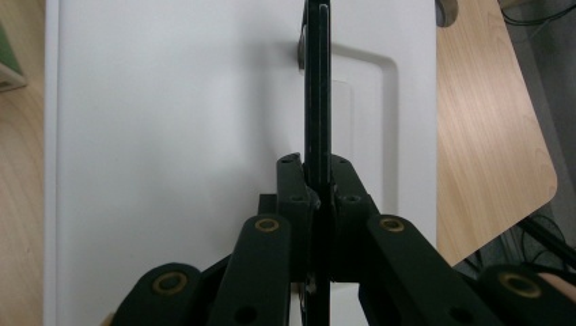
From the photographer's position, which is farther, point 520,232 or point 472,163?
point 520,232

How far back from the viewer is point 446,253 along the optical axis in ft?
0.948

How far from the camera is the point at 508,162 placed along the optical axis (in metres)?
0.323

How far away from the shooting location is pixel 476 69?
0.316 meters

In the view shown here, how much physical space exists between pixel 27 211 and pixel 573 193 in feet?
6.081

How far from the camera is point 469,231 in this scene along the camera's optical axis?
0.983ft

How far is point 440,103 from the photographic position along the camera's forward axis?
29.6 centimetres

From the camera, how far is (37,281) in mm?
187

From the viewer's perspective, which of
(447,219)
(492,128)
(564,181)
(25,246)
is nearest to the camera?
(25,246)

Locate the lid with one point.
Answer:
(169, 136)

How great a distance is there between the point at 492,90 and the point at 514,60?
0.174 ft

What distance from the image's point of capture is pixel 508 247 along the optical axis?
1188mm

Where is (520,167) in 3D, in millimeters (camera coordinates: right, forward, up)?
(262, 328, -6)

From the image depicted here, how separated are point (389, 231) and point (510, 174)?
1.100 feet

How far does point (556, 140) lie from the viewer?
4.291 ft

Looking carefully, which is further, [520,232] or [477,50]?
[520,232]

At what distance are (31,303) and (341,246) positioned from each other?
0.705 feet

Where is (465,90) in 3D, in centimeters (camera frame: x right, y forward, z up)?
(18.7, 30.9, 7.6)
